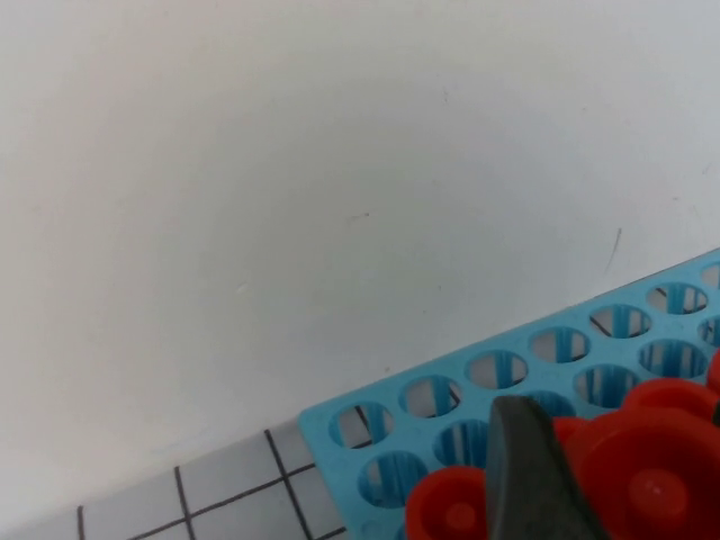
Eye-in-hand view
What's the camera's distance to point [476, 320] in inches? 15.7 inches.
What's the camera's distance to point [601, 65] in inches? 13.8 inches.
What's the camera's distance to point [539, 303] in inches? 16.2 inches.
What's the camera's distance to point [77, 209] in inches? 11.4 inches.
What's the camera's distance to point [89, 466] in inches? 13.9 inches.
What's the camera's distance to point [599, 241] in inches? 16.0 inches.
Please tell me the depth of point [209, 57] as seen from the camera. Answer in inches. 11.0 inches.
